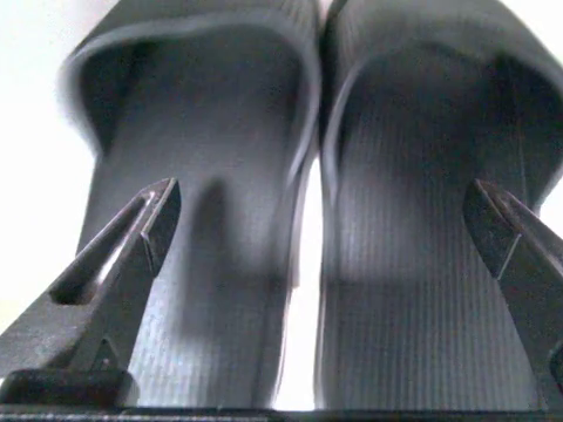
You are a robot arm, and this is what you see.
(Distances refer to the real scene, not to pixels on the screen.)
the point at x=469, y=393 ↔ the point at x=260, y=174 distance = 10.8 cm
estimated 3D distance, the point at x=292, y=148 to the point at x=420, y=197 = 5.5 cm
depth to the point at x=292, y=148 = 15.9 cm
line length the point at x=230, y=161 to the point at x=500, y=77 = 11.8 cm
